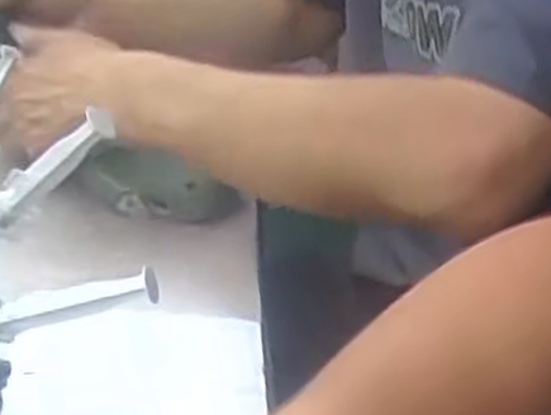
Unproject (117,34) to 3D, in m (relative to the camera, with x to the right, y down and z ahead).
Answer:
(-0.144, -0.156, 0.909)

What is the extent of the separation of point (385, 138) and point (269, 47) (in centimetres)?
51.5

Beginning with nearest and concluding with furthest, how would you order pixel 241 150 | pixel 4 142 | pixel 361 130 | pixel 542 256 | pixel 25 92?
1. pixel 542 256
2. pixel 361 130
3. pixel 241 150
4. pixel 25 92
5. pixel 4 142

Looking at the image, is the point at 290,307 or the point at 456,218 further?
the point at 290,307

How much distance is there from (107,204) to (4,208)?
0.861ft

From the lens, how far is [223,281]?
2.025ft

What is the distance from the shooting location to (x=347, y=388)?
28.6cm

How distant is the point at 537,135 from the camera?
0.563 metres

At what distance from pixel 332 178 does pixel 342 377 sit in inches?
10.83

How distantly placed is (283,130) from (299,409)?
1.105ft

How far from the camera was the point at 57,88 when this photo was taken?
0.683m

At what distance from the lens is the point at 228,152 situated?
0.609 m

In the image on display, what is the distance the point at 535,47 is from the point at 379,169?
11.8 cm

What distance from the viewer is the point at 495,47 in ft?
1.872

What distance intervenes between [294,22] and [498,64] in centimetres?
48.5

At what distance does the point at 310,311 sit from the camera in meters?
0.949

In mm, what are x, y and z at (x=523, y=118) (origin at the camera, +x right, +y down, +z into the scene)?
(139, -49, 558)

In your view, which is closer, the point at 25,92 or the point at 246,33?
the point at 25,92

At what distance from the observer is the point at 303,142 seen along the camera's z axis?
0.594m

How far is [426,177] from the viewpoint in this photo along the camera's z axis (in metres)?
0.548

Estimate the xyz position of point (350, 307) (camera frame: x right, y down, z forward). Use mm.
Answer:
(73, 98, 970)

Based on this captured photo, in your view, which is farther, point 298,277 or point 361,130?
point 298,277

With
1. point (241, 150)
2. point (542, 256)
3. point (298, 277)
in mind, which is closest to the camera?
point (542, 256)
